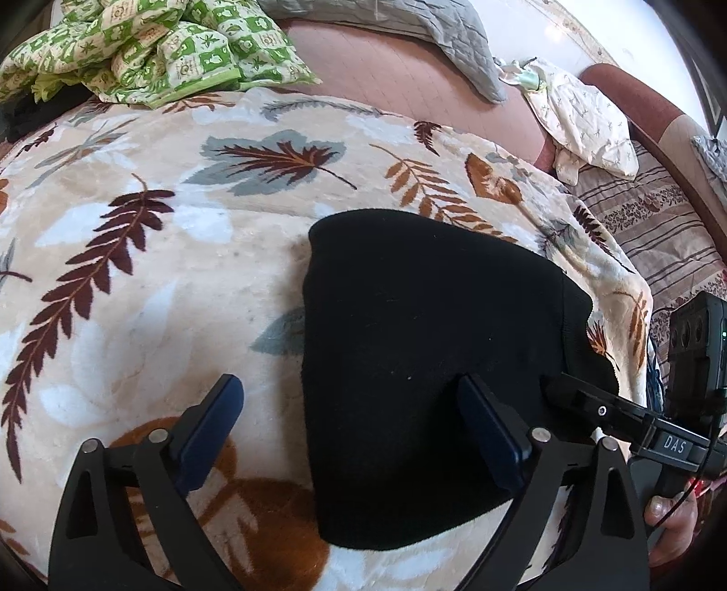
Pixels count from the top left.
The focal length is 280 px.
1. which is deeper the surface at x=388, y=453 or the surface at x=351, y=213
The surface at x=351, y=213 is further.
2. What distance separates the surface at x=390, y=261 from the camera?
It's roughly 0.123 m from the lens.
3. I need to know: is the surface at x=292, y=200 nearer the camera than the surface at x=342, y=215 is?
nope
4. Tell me the distance from the camera to the surface at x=443, y=209.
About 0.267 m.
5. Please give distance of the surface at x=443, y=209 from the surface at x=351, y=213.
Somewhere around 0.166 m.
6. So how far away from us is the surface at x=570, y=413 in this picture?
Estimated at 0.114 m.
